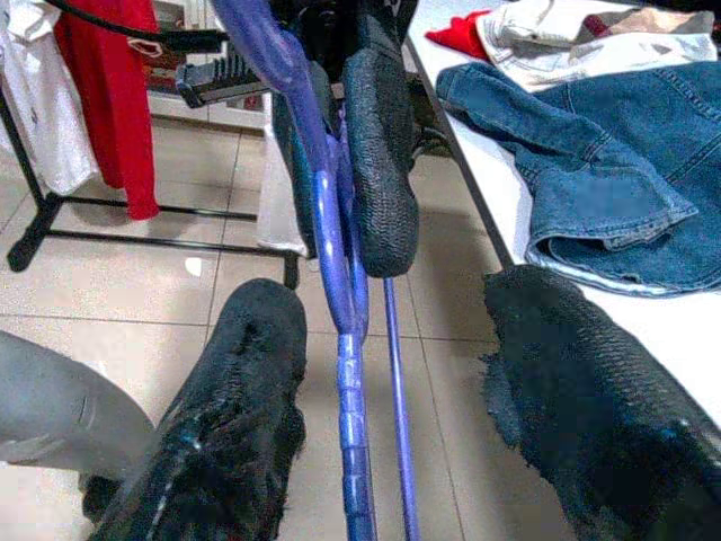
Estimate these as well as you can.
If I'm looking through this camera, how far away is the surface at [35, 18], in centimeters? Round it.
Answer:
79 cm
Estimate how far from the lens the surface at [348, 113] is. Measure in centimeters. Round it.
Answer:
12 cm
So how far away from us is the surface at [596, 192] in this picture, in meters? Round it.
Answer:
0.43 m
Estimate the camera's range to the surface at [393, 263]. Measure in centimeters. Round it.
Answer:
11 cm
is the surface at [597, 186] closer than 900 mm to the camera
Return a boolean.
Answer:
True
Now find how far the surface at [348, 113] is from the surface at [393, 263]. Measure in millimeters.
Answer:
43 mm
